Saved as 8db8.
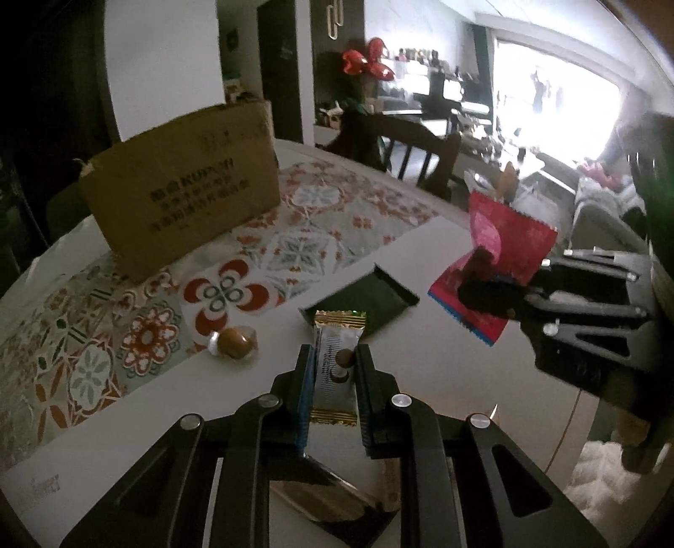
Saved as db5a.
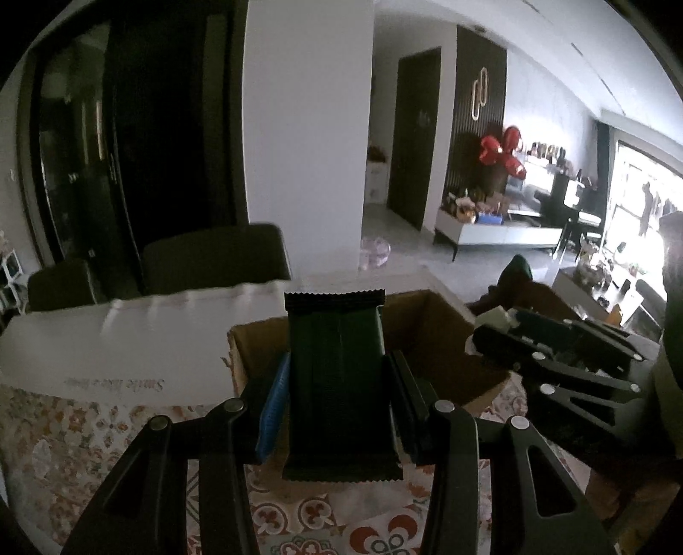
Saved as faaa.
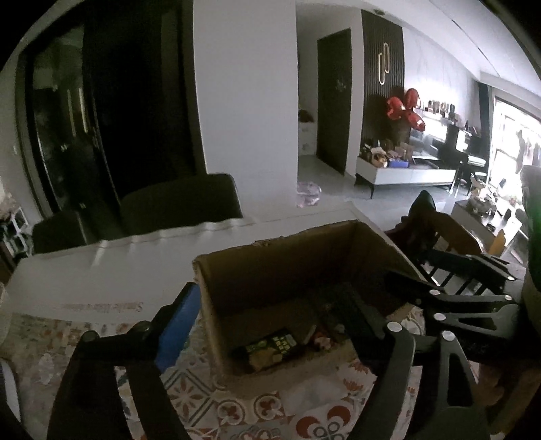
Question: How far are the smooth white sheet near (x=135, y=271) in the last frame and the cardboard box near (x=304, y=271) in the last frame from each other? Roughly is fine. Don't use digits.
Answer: Thirty-eight centimetres

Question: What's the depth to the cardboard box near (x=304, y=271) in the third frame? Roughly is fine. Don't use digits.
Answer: Thirty centimetres

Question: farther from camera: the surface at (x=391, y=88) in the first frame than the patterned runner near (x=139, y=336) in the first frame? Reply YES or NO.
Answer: YES

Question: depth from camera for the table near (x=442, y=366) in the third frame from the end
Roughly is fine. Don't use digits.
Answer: Eighteen centimetres

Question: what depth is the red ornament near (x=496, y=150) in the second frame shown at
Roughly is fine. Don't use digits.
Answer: One hundred eighty-eight centimetres

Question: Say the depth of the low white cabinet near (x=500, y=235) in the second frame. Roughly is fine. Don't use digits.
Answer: Two hundred sixteen centimetres

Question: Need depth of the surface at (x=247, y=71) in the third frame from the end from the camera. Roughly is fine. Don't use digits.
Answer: Two hundred fifty-five centimetres

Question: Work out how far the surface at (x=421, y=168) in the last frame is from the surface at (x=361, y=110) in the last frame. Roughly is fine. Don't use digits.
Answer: One hundred eight centimetres

